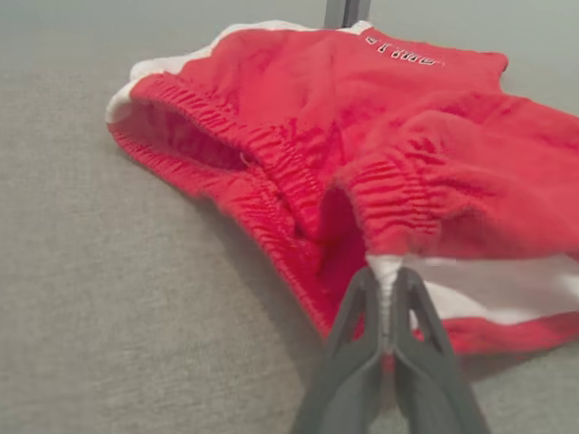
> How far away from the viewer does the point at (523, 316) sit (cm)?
15.1
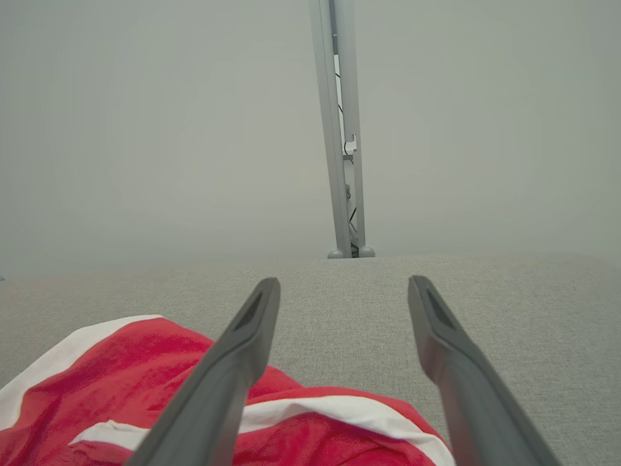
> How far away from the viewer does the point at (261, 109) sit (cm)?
66.7
